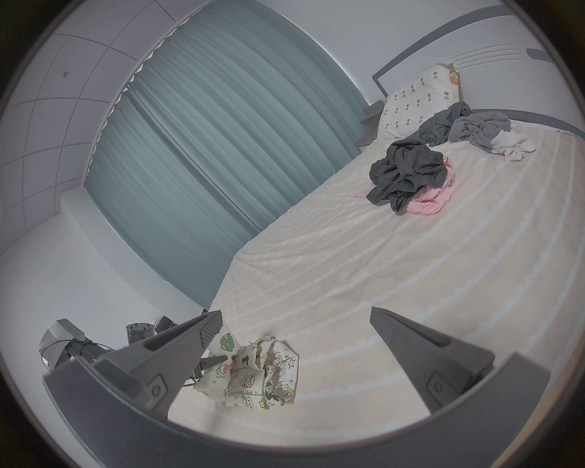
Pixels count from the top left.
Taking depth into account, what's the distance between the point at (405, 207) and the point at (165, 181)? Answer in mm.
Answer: 2000 millimetres
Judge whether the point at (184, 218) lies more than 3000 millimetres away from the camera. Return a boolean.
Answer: false
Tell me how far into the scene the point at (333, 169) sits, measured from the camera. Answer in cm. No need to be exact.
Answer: 146 centimetres
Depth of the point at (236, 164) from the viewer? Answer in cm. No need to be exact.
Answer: 137 centimetres
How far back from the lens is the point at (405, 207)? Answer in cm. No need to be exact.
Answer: 39 centimetres
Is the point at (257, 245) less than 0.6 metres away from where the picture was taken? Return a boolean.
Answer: false
